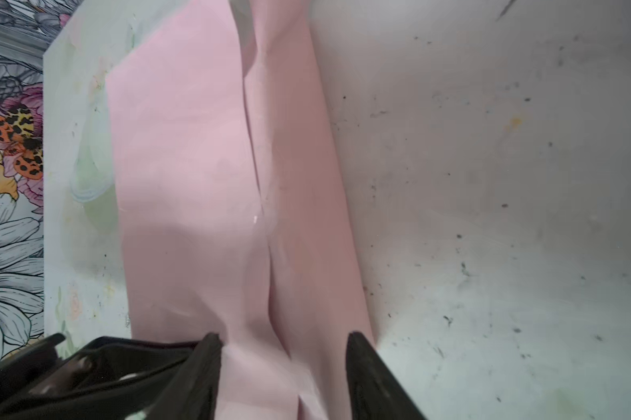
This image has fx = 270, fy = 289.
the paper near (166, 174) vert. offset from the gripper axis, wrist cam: up 3 cm
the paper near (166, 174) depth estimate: 15 cm
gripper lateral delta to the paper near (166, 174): left 6 cm
